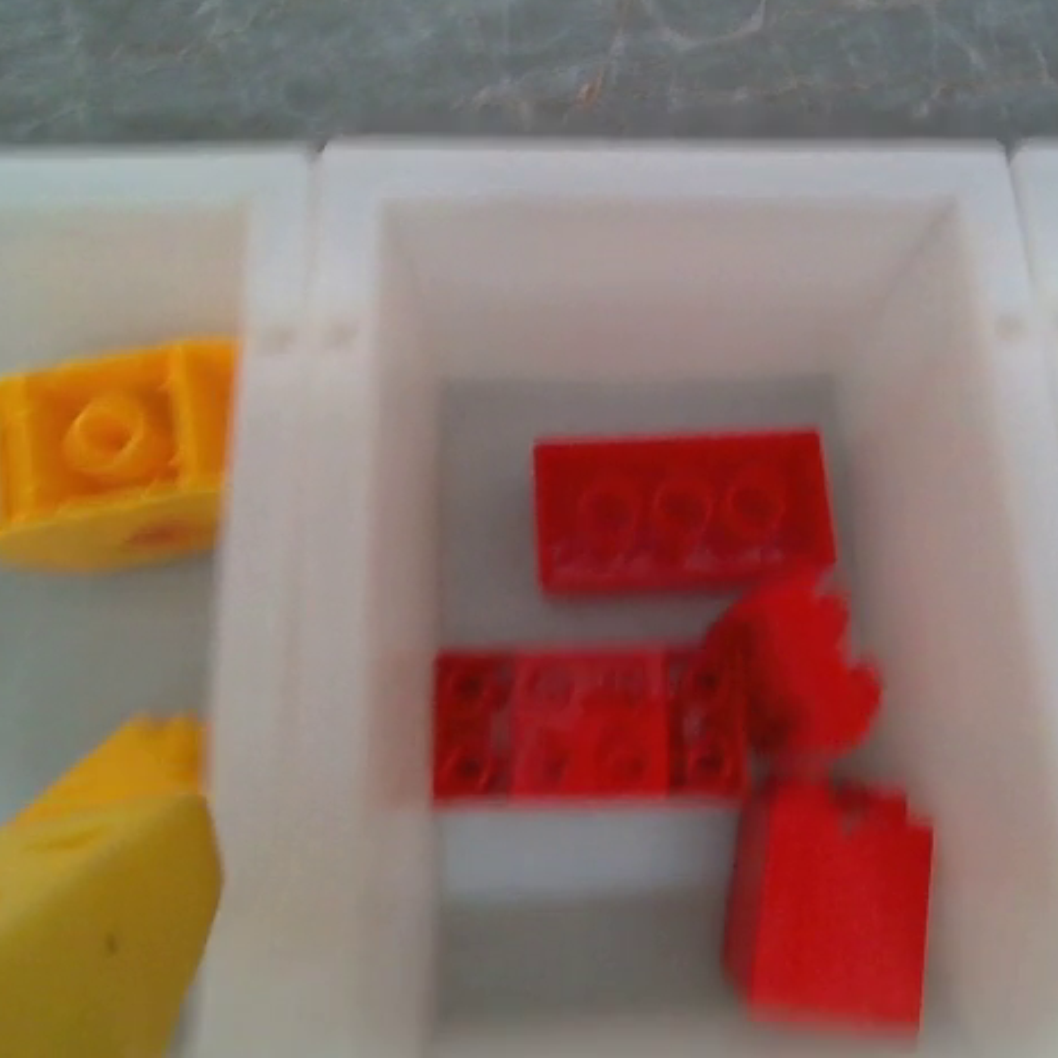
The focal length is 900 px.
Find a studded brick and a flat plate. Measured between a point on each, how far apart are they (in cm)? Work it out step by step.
Studded brick: at (679, 509), depth ≈ 19.2 cm
Flat plate: at (577, 723), depth ≈ 18.0 cm
Difference in the image plane ≈ 4.8 cm
Depth difference = 19.2 - 18.0 = 1.2 cm
Straight-line distance = √(difference in the image plane² + depth difference²) = √(4.8² + 1.2²) = 4.9 cm
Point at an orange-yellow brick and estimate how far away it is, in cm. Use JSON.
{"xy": [101, 452], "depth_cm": 17.2}
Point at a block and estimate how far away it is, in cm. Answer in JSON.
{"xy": [827, 900], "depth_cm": 16.6}
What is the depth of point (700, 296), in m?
0.18
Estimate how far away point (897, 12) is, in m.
0.26
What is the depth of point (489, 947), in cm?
18.8
